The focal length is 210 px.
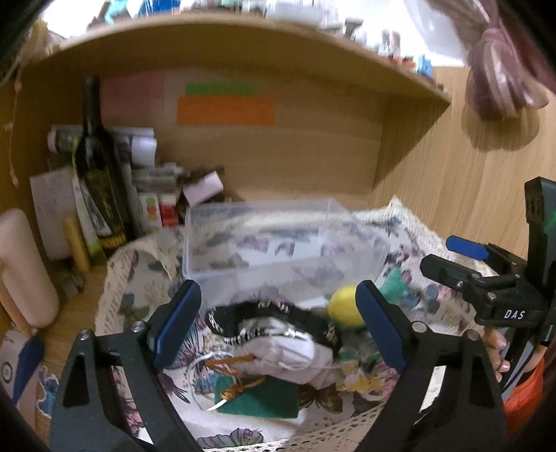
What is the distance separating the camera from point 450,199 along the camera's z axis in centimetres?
34.4

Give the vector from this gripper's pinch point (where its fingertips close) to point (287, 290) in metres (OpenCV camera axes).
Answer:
(0.011, 0.041, 0.108)

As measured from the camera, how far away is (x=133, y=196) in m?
0.279

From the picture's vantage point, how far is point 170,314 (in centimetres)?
7.6

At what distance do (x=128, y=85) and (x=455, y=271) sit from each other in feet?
1.833

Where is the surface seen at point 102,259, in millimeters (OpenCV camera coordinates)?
(-302, 59, 273)

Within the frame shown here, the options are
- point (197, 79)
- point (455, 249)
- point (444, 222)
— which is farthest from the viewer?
point (444, 222)

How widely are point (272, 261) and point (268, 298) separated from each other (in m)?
0.100

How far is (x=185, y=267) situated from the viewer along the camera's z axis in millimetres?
192

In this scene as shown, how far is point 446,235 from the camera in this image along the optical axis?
0.359 meters

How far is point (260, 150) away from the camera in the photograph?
1.469 feet

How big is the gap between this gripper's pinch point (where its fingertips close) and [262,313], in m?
0.048

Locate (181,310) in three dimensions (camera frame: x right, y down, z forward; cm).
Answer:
(-4.2, 3.8, 8.2)

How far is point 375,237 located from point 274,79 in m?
0.372

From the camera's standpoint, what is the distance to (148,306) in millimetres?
216

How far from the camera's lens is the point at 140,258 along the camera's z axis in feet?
0.903

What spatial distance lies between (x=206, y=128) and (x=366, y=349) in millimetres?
454

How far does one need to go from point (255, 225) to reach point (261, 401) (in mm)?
331

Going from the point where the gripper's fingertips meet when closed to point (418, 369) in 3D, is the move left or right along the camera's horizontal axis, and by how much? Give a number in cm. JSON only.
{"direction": "right", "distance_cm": 4.5}

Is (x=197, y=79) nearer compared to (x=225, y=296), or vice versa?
(x=225, y=296)

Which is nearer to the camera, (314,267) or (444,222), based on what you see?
(314,267)

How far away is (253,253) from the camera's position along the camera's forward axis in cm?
34.6

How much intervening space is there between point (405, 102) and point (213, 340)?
627 millimetres

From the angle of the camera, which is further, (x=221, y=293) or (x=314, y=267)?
(x=314, y=267)

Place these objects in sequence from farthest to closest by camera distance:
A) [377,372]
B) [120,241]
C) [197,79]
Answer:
1. [197,79]
2. [120,241]
3. [377,372]

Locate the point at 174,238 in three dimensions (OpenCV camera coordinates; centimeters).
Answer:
(-15.6, 2.1, 29.6)

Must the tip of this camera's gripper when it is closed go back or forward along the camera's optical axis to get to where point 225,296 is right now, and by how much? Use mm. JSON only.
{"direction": "forward", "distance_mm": 82}
